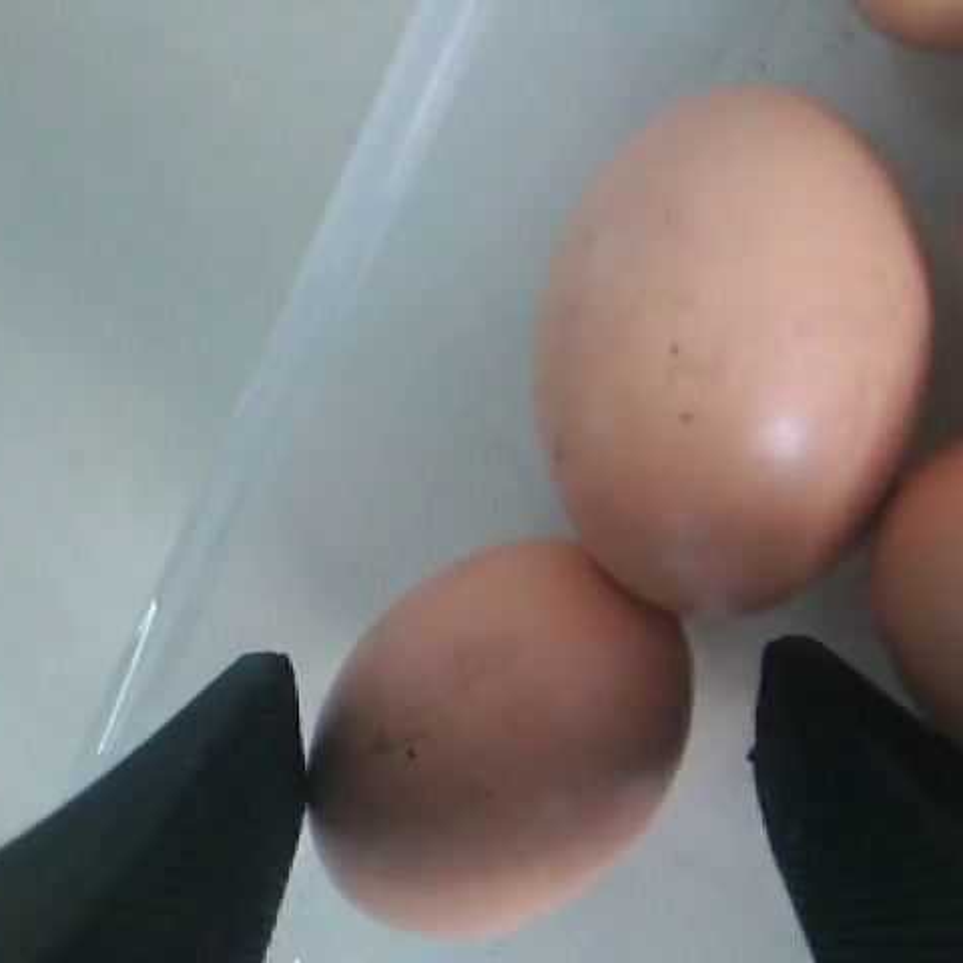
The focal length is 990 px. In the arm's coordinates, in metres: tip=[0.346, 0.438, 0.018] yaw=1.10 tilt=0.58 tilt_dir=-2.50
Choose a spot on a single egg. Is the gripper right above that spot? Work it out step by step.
Single egg: pixel (496, 743)
Where the gripper would land: (527, 719)
Gap right in the picture ≈ 0.005 m (measured in the arm's xy plane; from this camera angle, the point appears left of the landing spot)
Gap up in the picture ≈ 0.005 m (measured in the arm's xy plane; from this camera angle, the point appears below the landing spot)
Picture right, in the arm's axes = (cos(yaw), sin(yaw)) = (cos(1.10), sin(1.10)) = (0.454, 0.891)
Picture up, in the arm's axes = (-sin(yaw), cos(yaw)) = (-0.891, 0.454)
Move = gap right × picture right + gap up × picture up = 0.005 × (0.454, 0.891) + 0.005 × (-0.891, 0.454) = (-0.002, 0.007) m
Target = tip + move = (0.346, 0.438) + (-0.002, 0.007) = (0.344, 0.445) m
Distance to move = √((-0.002)² + 0.007²) = 0.007 m
Lined up (within 0.02 m)? 0.007 < 0.02, so yes
